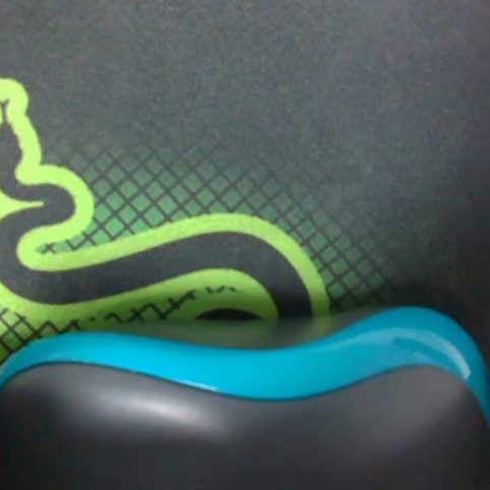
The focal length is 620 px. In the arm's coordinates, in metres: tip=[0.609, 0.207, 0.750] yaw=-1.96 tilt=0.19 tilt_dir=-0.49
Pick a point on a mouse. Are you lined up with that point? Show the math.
Mouse: pixel (242, 409)
Spot straight below the gripper: (234, 399)
Error right in the image ≈ 0.000 m
Error up in the image ≈ 0.011 m
Image right, in the arm's axes = (cos(yaw), sin(yaw)) = (cos(-1.96), sin(-1.96)) = (-0.379, -0.925)
Image up, in the arm's axes = (-sin(yaw), cos(yaw)) = (0.925, -0.379)
Move = error right × image right + error up × image up = 0.000 × (-0.379, -0.925) + 0.011 × (0.925, -0.379) = (0.010, -0.004) m
Target = tip + move = (0.609, 0.207) + (0.010, -0.004) = (0.619, 0.203) m
Distance to move = √(0.010² + (-0.004)²) = 0.011 m
Lined up (within 0.02 m)? 0.011 < 0.02, so yes
